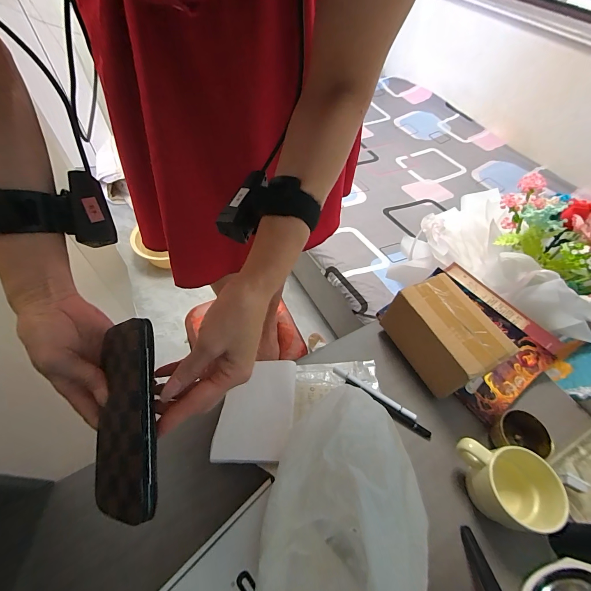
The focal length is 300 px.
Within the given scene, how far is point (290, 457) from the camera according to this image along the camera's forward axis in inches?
12.73

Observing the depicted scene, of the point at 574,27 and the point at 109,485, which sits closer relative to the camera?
the point at 109,485

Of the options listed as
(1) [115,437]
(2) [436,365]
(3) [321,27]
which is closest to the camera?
(3) [321,27]

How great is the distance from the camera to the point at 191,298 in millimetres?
1430

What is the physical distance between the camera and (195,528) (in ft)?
1.23

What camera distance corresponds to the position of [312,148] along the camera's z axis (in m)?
0.26

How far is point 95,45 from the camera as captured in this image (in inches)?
13.15

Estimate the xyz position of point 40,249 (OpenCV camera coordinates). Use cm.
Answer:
(-23.2, -4.2, 27.4)

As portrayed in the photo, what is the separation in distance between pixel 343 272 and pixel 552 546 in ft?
2.85

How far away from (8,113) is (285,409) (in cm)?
41.9

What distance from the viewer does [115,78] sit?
13.80 inches

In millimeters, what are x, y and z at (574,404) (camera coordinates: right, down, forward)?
(448, 175, 484)

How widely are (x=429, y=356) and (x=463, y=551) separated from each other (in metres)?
0.23

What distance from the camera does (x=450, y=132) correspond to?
1744 mm

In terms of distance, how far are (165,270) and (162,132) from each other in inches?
49.51

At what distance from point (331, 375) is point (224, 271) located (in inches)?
11.26

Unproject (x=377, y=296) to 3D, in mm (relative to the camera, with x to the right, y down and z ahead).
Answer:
(284, 4, 1041)

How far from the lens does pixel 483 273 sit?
80.0 centimetres

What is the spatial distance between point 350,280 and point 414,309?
0.68 meters

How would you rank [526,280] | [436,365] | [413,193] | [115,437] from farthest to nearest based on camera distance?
1. [413,193]
2. [526,280]
3. [436,365]
4. [115,437]

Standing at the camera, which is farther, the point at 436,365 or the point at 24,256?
the point at 436,365

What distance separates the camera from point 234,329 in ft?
0.75

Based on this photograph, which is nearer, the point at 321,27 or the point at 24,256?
the point at 321,27
